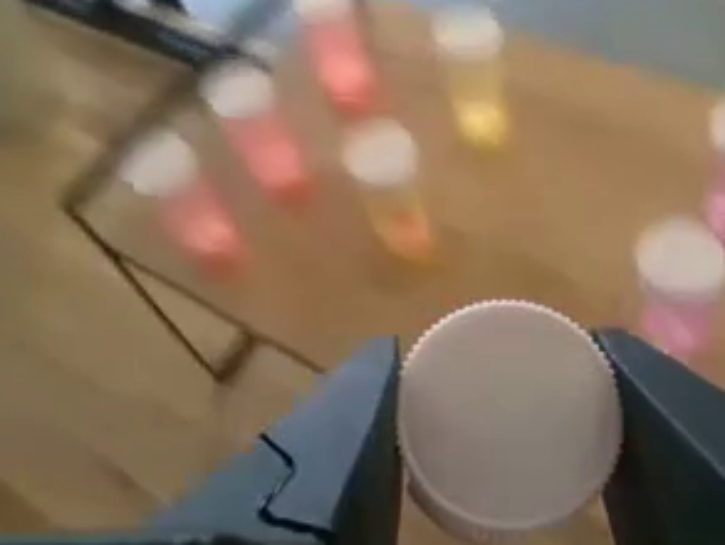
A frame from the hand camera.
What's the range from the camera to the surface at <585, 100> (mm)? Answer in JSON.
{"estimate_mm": 368}
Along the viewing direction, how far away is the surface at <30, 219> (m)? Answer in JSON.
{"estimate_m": 0.627}
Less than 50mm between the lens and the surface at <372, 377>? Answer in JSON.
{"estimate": false}
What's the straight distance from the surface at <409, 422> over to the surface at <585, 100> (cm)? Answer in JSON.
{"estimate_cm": 30.8}
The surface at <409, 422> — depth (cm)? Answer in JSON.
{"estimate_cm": 9.4}
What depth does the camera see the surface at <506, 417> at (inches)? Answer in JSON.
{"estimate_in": 3.6}
